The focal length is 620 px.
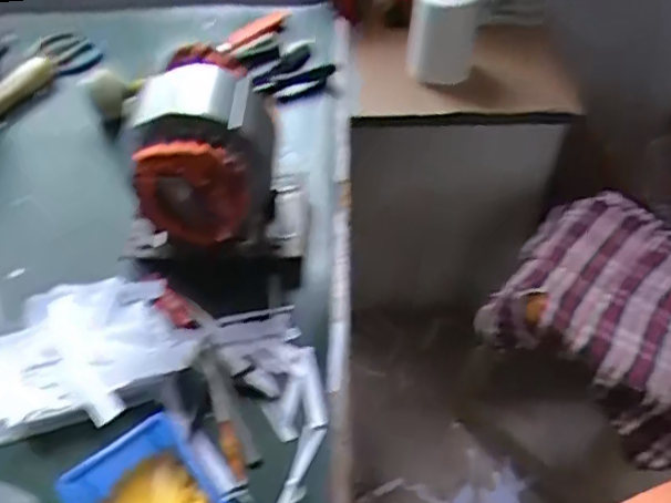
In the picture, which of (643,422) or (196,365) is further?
(643,422)

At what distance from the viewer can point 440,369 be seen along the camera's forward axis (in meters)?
1.731

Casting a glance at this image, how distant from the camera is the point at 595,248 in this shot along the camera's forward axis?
1099 mm

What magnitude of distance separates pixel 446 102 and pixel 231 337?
2.968 ft

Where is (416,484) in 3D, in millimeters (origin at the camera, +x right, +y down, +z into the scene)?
(175, 503, 1334)

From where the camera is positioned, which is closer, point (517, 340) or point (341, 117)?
point (341, 117)

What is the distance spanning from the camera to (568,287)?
104.1 centimetres

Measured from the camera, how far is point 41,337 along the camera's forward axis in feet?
2.008

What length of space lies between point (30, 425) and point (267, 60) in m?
0.591

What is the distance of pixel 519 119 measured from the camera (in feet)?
4.165

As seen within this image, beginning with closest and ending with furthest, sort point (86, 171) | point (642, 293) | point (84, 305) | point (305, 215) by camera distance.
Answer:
point (84, 305)
point (305, 215)
point (86, 171)
point (642, 293)

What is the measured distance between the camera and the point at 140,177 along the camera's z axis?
22.96 inches

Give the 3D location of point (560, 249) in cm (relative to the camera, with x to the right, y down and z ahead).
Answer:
(40.5, -0.3, 111.3)

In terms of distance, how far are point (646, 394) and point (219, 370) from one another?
2.157ft

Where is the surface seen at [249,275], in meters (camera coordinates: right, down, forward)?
(-0.091, 0.025, 0.654)

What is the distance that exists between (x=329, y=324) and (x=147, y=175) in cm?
23.1

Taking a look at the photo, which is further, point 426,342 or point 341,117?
point 426,342

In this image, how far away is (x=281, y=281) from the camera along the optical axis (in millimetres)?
667

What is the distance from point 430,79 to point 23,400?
91.1 cm

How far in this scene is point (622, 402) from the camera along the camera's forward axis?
36.81 inches

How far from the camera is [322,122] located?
0.764 metres

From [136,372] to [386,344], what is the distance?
115.1cm

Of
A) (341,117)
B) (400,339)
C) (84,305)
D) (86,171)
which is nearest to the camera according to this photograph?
(84,305)
